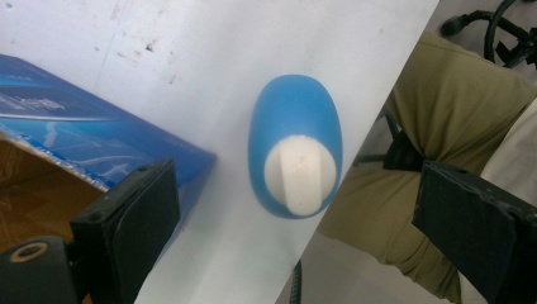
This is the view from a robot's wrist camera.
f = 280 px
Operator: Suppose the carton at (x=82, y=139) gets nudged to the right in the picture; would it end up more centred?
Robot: yes
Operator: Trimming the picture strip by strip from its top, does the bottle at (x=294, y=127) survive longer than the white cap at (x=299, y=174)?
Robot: no
